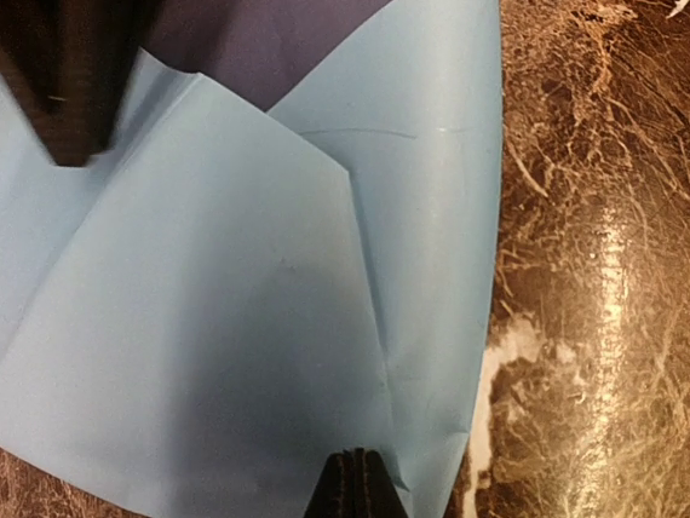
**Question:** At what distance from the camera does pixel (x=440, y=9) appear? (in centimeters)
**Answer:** 12

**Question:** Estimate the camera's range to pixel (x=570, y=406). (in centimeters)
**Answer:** 9

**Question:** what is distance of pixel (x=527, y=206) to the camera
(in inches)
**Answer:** 4

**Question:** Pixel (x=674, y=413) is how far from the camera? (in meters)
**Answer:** 0.08

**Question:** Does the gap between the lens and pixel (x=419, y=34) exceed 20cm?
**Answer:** Nope

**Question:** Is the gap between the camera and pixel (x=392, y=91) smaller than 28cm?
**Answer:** Yep

